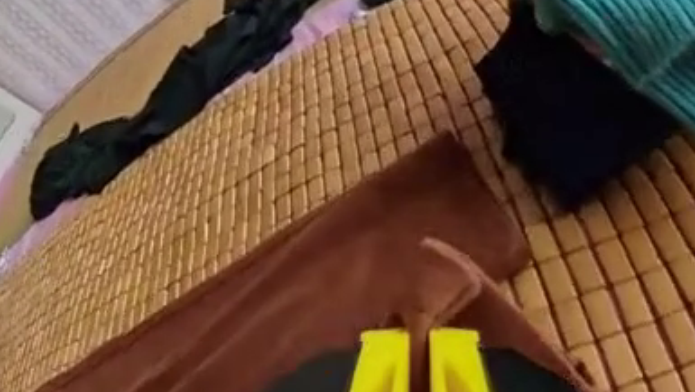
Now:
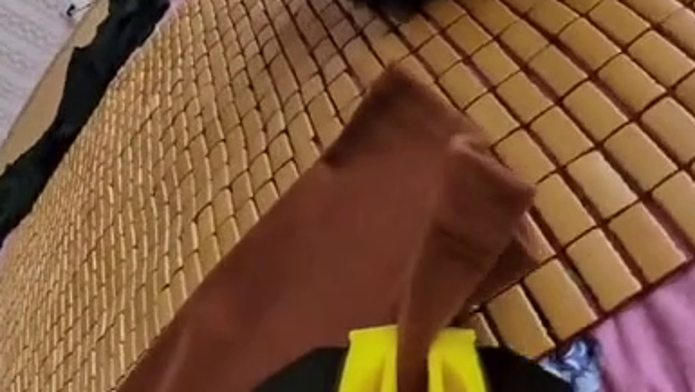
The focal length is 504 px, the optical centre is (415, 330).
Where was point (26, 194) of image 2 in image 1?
[96, 172]
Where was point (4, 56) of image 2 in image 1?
[95, 8]
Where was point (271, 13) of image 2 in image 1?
[414, 121]
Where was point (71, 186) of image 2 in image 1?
[154, 193]
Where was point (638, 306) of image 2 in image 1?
out of view
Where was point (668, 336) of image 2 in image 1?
out of view
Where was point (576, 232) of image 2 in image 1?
out of view
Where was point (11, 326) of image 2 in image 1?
[59, 307]
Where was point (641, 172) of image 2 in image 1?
out of view
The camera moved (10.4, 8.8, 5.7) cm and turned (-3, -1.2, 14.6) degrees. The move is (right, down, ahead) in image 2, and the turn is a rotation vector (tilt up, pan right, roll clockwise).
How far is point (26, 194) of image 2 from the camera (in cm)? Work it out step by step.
Match in image 1: (96, 172)
Lens distortion: too large to triangulate
Depth by eye ≈ 87.4 cm
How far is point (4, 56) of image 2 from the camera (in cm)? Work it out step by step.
Match in image 1: (95, 8)
Lens distortion: too large to triangulate
Depth by eye ≈ 133.7 cm
